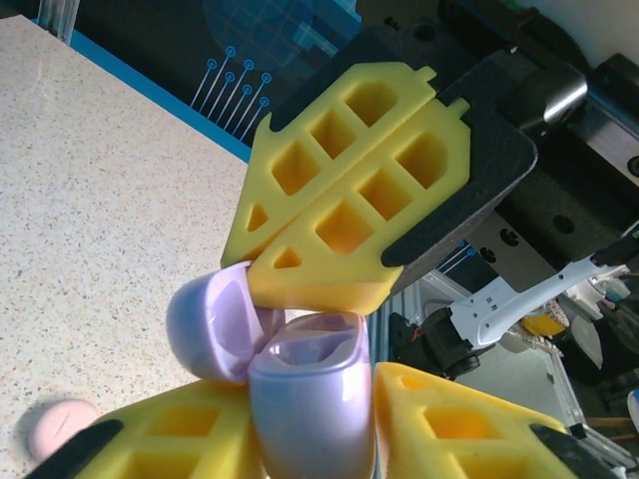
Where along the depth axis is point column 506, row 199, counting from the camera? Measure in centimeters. 11.9 centimeters.
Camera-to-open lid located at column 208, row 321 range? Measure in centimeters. 6.6 centimeters.
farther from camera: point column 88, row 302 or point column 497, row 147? Point column 88, row 302.
